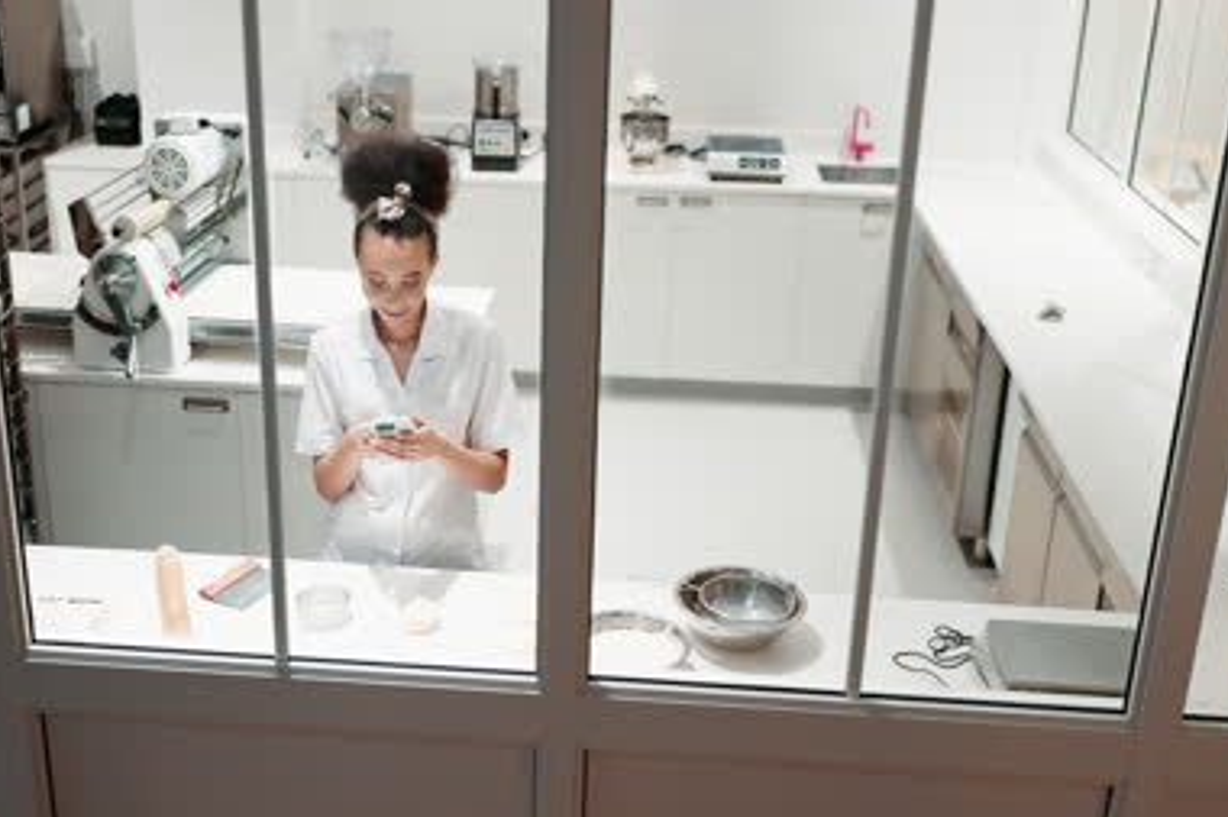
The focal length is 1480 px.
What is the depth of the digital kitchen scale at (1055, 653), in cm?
231.6
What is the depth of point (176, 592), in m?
2.43
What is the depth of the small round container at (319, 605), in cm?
246.3
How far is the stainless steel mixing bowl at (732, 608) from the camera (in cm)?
246.3
